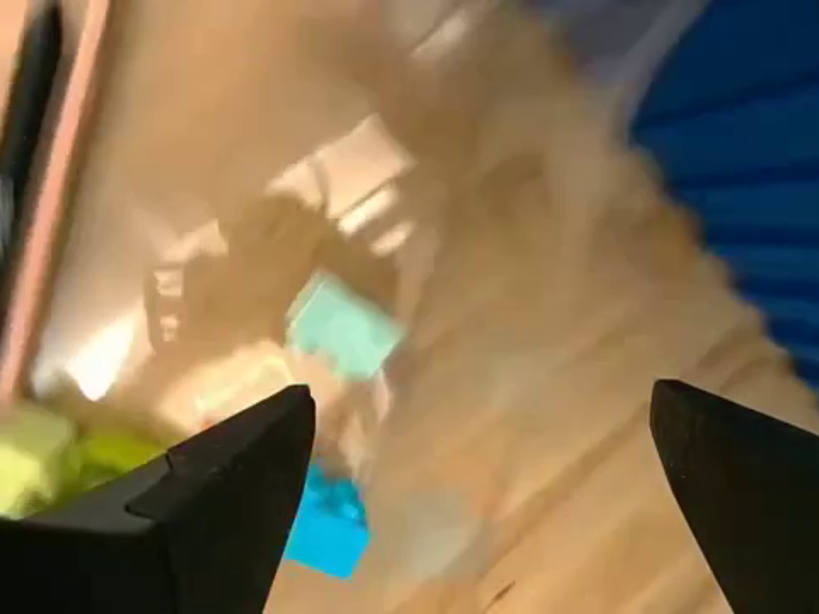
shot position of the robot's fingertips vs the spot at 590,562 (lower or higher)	higher
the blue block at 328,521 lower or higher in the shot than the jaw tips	lower
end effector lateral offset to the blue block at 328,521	5 cm left
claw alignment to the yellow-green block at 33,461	15 cm left and 5 cm down
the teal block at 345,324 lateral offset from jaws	5 cm left
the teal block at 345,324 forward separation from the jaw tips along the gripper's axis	10 cm
